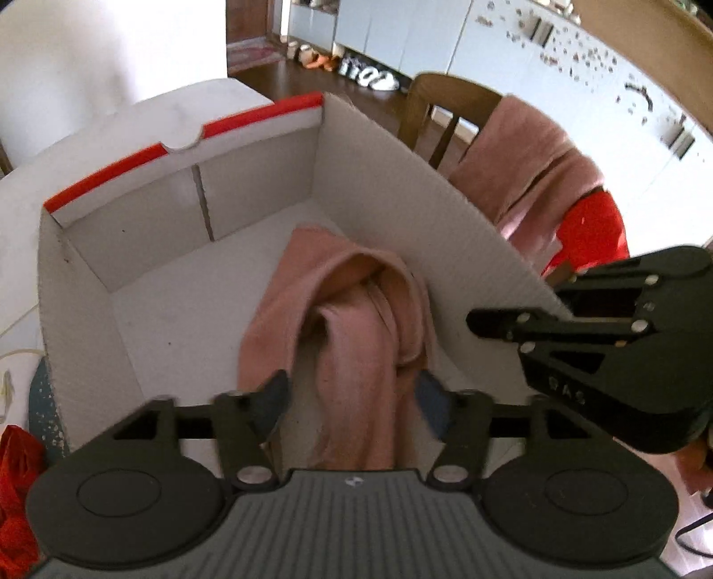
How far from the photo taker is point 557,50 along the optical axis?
98.7 cm

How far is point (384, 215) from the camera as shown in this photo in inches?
8.70

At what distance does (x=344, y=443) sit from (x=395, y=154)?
0.165m

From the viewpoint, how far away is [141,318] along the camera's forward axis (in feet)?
0.690

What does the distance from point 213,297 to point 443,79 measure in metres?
0.520

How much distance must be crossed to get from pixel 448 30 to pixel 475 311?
189.9 centimetres

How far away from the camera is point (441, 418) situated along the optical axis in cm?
10.0

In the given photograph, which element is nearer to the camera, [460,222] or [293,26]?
[460,222]

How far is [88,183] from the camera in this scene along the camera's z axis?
139mm

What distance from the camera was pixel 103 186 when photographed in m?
0.144

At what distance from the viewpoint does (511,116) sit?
17.13 inches

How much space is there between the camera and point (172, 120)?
336 millimetres

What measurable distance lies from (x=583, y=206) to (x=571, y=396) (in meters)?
0.423

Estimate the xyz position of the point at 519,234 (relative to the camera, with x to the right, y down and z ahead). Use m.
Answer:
(0.276, -0.106, 0.500)

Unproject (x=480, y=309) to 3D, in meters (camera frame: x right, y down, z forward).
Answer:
(0.072, 0.007, 0.180)

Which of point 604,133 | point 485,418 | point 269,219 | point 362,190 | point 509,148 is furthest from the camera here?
point 604,133

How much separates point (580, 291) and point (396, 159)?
0.423 ft

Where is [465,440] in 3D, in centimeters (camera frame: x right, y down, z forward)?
(2.7, 3.5, 7.3)

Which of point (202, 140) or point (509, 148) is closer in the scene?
point (202, 140)

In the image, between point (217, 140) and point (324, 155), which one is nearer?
point (217, 140)

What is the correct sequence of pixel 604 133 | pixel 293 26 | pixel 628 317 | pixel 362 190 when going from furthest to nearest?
pixel 293 26 → pixel 604 133 → pixel 362 190 → pixel 628 317

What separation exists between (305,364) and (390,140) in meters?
0.149

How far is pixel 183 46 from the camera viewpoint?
0.787 m
